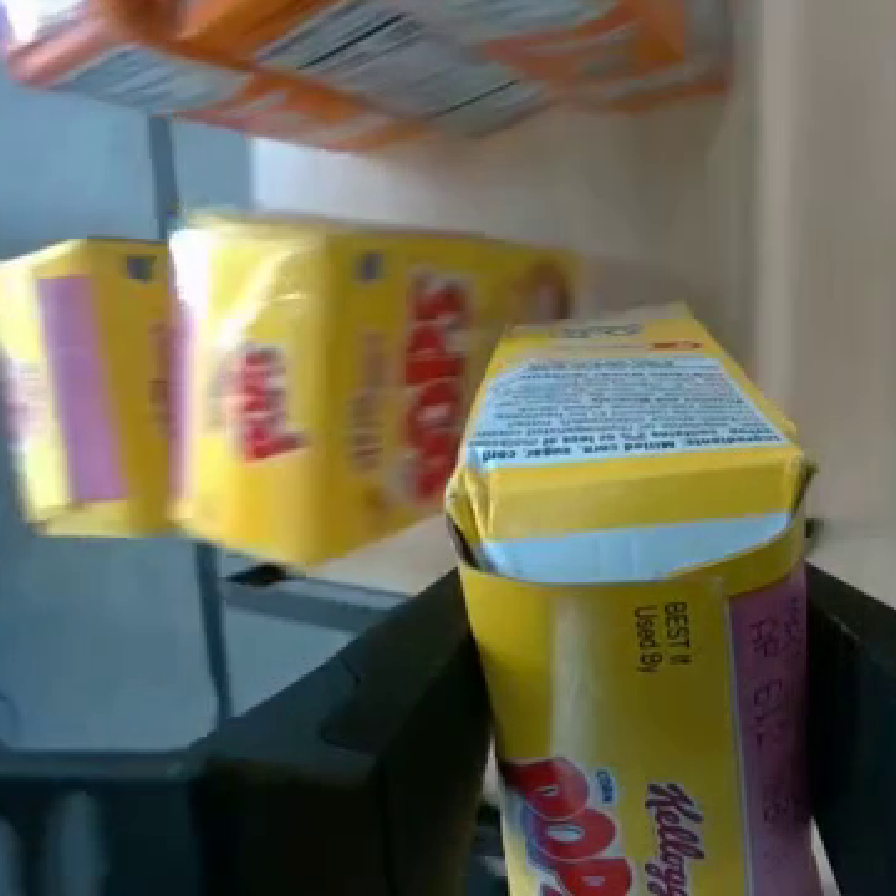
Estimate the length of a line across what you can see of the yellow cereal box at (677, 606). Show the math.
True size ≈ 3.5 cm
Endpoints: (468, 611), (804, 603)
Apparent size = √((804 - 468)² + (611 - 603)²) = 336 px
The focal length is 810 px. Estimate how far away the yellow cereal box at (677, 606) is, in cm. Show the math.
Distance = focal length × true size / apparent size = 810 × 3.5 / 336 = 8.4 cm
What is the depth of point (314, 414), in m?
0.165
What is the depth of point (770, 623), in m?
0.081
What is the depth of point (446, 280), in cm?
19.8
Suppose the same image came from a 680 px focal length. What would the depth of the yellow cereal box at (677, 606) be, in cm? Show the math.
Distance = focal length × true size / apparent size = 680 × 3.5 / 336 = 7.1 cm
